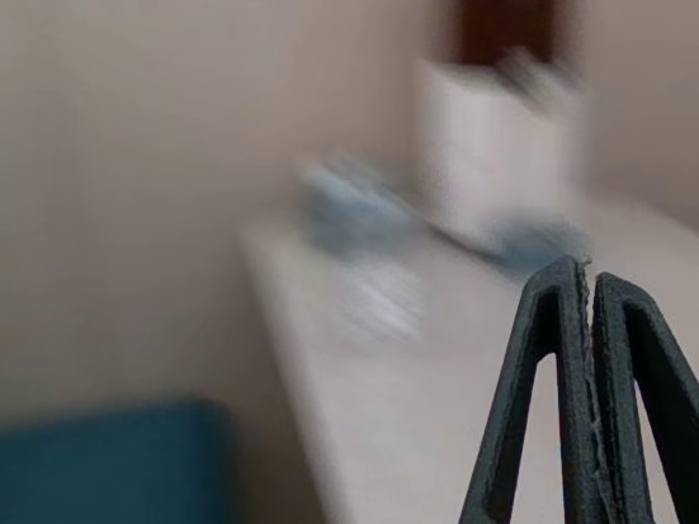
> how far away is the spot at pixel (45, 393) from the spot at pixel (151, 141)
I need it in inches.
17.4 inches
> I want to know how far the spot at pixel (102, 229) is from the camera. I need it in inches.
53.1 inches
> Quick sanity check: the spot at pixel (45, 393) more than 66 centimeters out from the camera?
yes
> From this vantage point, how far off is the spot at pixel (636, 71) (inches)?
56.6 inches
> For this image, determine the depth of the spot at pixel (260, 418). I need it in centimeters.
149.7 centimeters
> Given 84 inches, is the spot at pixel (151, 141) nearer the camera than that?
yes
